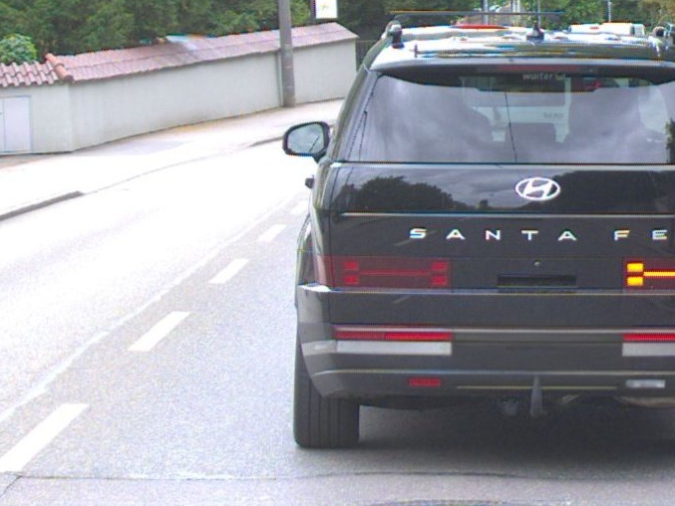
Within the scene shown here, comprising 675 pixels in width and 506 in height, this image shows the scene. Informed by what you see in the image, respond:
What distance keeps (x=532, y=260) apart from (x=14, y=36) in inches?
2415

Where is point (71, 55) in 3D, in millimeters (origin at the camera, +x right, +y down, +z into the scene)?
(-5702, -4202, 73304)

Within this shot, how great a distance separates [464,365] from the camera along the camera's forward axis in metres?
12.6

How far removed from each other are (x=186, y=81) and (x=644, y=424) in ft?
197

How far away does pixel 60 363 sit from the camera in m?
18.5

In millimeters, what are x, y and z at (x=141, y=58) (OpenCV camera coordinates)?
(-4046, -3989, 70379)

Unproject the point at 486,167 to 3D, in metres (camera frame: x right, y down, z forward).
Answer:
(0.54, -0.31, 12.51)

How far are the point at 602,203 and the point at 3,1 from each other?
2564 inches

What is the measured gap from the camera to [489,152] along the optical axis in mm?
13146

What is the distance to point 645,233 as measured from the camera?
12.6 metres

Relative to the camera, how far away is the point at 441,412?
497 inches

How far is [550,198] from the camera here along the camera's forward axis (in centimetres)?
1235

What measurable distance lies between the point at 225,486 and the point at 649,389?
170 cm

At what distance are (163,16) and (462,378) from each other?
201ft

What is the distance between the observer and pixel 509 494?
12842mm

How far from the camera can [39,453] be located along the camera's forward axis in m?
14.1

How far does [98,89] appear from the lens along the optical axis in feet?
215
